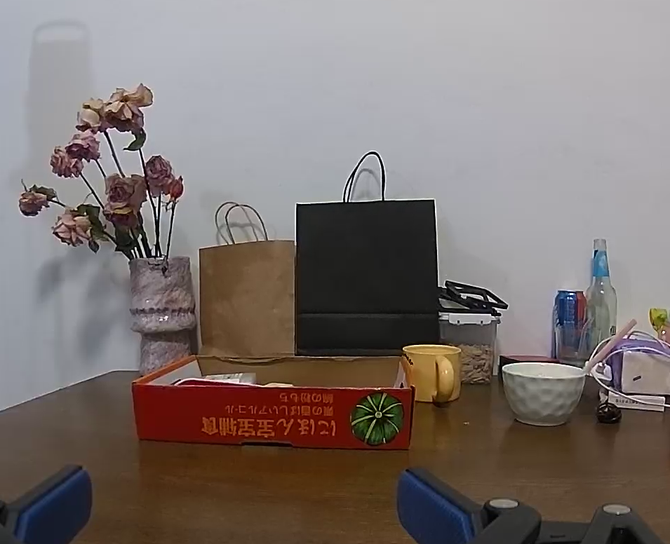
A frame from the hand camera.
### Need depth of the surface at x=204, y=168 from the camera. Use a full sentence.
The surface at x=204, y=168 lies at roughly 108.2 cm from the camera.

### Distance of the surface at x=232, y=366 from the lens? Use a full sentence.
The surface at x=232, y=366 lies at roughly 79.8 cm from the camera.

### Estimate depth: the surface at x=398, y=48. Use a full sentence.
In this image, the depth of the surface at x=398, y=48 is roughly 103.1 cm.

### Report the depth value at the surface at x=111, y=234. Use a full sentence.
The camera's distance to the surface at x=111, y=234 comes out to 97.5 cm.

